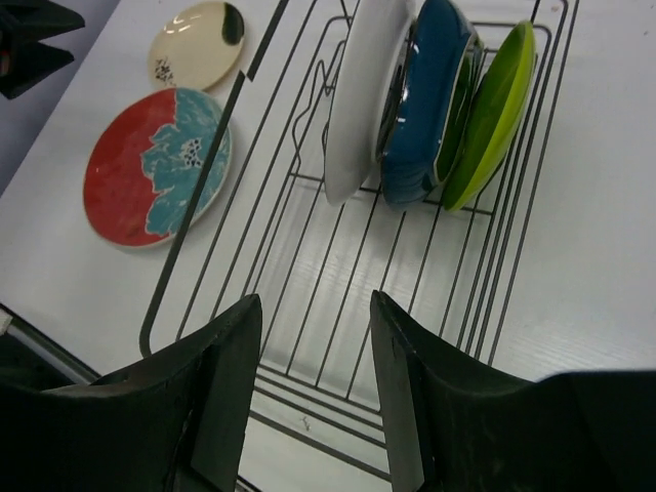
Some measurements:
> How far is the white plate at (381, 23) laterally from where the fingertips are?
Should be 38 millimeters right.
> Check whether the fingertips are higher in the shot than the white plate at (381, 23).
No.
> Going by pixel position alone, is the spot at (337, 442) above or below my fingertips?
The spot at (337, 442) appears below the fingertips in the picture.
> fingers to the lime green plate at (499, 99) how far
Looks like 216 millimeters.
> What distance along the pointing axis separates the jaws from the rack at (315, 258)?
Looks like 170 millimeters.
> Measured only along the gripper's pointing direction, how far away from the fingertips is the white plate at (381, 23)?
The white plate at (381, 23) is 184 millimeters ahead.
